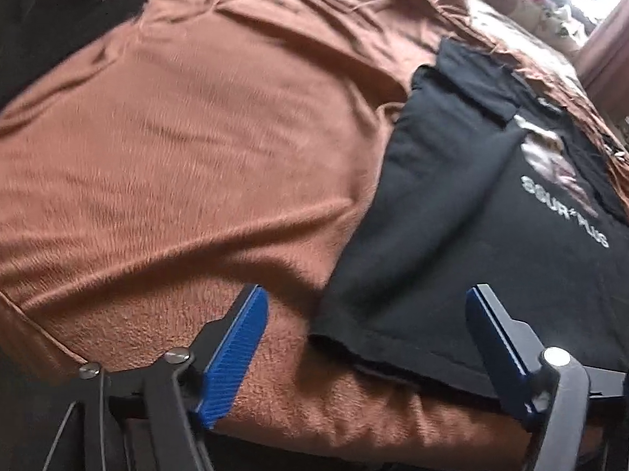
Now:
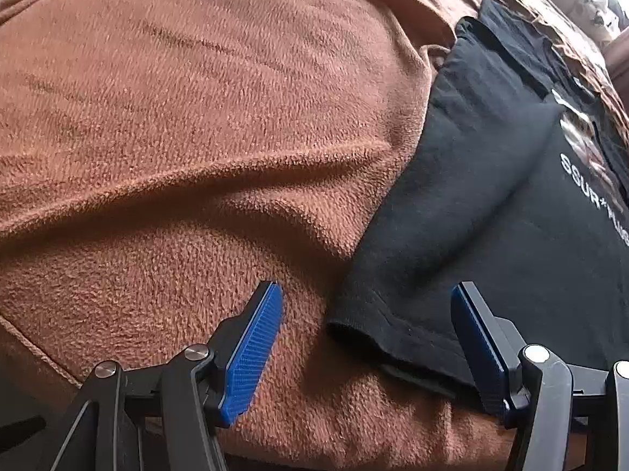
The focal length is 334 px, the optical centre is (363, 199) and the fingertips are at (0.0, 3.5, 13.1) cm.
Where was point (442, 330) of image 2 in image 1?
[404, 337]
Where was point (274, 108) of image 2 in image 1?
[258, 185]
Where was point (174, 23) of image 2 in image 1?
[171, 121]
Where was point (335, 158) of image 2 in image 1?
[307, 218]
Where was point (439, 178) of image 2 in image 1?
[392, 222]
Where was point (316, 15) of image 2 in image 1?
[284, 97]
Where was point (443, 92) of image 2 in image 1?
[397, 145]
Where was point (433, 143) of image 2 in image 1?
[387, 194]
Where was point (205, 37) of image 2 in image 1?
[198, 131]
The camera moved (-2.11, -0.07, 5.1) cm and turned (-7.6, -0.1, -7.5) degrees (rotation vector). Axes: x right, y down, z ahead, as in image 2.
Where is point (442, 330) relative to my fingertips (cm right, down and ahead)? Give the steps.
Match in image 1: (404, 337)
Lens distortion: too large to triangulate
Depth by eye ≈ 13.8 cm
Right of the camera ≈ 3.6 cm
Down from the camera ≈ 5.9 cm
From the fingertips = (right, down, depth) - fingertips = (3.6, 5.9, 13.8) - (0.0, 3.5, 13.1) = (3.6, 2.4, 0.7) cm
Between the fingers? no
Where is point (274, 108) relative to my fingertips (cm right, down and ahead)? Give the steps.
Match in image 1: (258, 185)
Lens distortion: too large to triangulate
Depth by eye ≈ 15.8 cm
Right of the camera ≈ -4.5 cm
Down from the camera ≈ -4.5 cm
From the fingertips = (right, down, depth) - fingertips = (-4.5, -4.5, 15.8) - (0.0, 3.5, 13.1) = (-4.5, -8.0, 2.7) cm
Between the fingers? no
